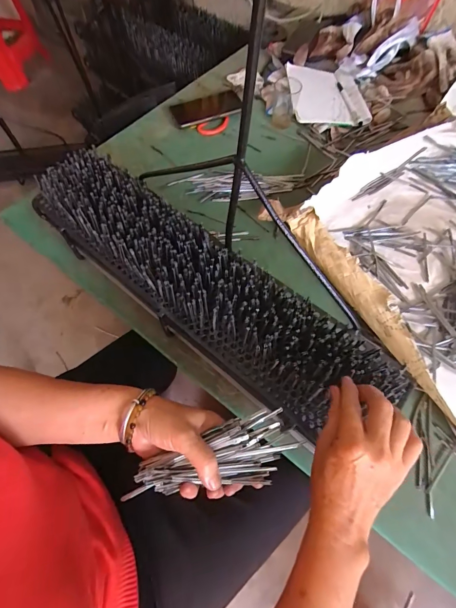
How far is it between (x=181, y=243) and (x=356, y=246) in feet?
1.11

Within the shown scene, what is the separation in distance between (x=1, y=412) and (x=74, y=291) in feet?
3.39

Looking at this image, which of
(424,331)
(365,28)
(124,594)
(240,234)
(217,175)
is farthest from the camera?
(365,28)

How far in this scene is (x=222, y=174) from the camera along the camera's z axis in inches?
25.52

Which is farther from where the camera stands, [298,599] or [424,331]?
[424,331]

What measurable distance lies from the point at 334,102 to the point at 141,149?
18.27 inches

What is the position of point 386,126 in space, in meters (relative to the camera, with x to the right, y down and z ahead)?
(0.367, -0.411, 0.728)

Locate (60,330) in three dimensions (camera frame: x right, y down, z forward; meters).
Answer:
(-0.616, 0.096, 1.156)

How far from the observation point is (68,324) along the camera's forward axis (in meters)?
1.17

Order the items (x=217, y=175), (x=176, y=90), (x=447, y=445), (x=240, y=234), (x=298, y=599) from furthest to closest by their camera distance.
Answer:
(x=176, y=90) > (x=217, y=175) > (x=240, y=234) > (x=447, y=445) > (x=298, y=599)

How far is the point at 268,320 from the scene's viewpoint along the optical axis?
1.233ft

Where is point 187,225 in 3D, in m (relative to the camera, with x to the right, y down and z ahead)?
(-0.056, -0.108, 0.437)

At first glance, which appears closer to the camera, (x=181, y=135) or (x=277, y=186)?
(x=277, y=186)

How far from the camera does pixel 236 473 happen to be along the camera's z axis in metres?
0.30

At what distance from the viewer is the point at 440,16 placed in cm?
80.0

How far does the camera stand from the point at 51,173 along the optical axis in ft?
1.61

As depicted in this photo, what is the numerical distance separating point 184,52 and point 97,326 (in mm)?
994

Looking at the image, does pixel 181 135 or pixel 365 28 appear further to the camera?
pixel 365 28

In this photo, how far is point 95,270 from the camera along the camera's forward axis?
0.54m

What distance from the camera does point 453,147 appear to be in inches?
26.59

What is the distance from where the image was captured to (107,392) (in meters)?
0.33

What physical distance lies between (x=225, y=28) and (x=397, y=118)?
2.731 feet

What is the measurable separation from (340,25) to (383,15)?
109 mm
